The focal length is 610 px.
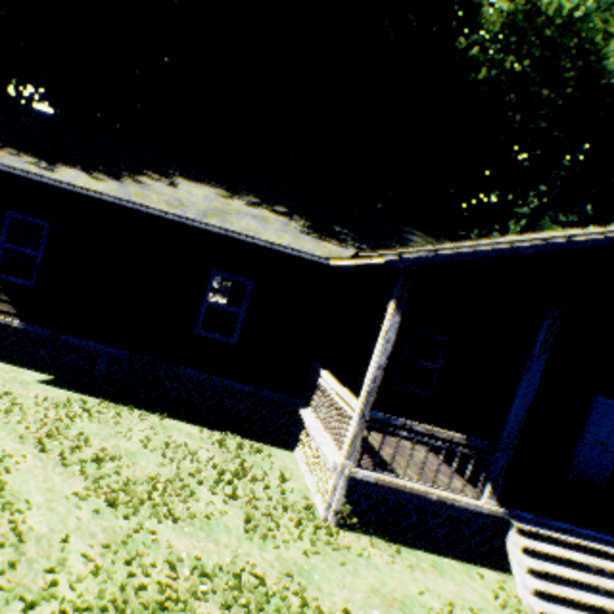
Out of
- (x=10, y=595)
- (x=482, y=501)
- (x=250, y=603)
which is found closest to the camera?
(x=10, y=595)

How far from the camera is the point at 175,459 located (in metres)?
11.0

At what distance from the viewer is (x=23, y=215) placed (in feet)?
45.3

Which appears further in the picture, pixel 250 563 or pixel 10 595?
pixel 250 563

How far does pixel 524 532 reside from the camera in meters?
10.9

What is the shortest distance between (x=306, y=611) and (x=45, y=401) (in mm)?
7474

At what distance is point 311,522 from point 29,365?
26.9 feet

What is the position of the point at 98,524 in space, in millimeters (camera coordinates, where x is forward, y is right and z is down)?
(7512, -2746, 2870)

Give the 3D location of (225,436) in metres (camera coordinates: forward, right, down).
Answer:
(13.73, -1.94, 3.02)

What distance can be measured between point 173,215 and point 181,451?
5054 mm

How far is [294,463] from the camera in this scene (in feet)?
43.8

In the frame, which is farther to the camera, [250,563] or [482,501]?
[482,501]

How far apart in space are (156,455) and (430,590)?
5.15m

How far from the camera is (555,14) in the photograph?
79.1 ft

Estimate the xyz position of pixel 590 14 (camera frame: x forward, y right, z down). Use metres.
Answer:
(26.06, 10.32, -10.83)

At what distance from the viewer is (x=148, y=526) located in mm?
7947

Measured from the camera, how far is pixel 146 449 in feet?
36.3

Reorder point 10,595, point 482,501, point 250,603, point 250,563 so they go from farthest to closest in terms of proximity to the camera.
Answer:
point 482,501 > point 250,563 > point 250,603 > point 10,595

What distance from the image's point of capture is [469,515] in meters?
10.7

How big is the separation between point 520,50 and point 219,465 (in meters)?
21.2

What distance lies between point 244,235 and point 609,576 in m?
9.27

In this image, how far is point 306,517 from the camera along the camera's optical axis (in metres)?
10.3
